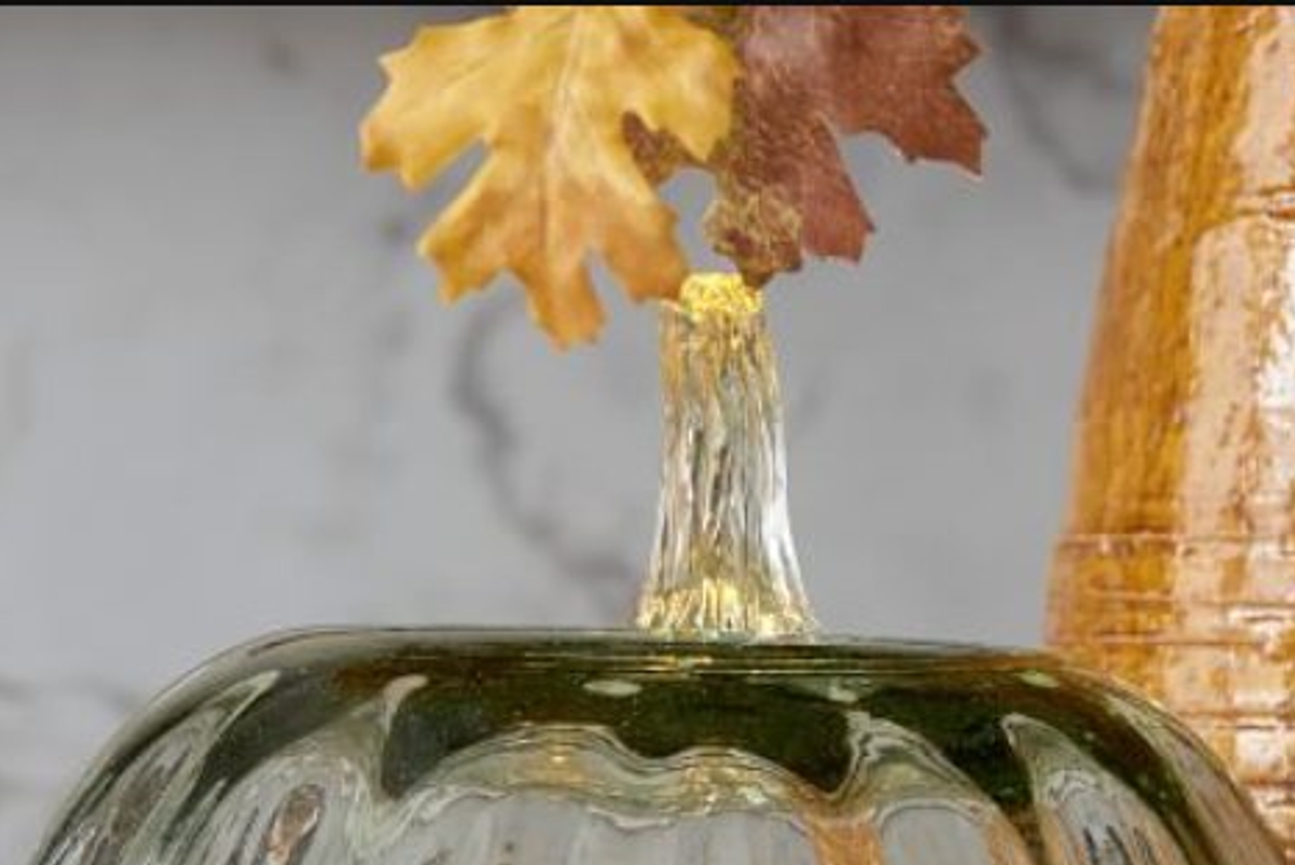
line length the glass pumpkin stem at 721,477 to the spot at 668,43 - 9.3 centimeters
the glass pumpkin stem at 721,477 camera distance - 114.2 centimeters
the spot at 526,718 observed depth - 109.4 centimeters
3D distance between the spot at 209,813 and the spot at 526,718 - 6.0 centimeters
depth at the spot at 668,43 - 107.8 centimeters
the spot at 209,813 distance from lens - 110.7 centimeters
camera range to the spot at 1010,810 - 111.4 centimeters
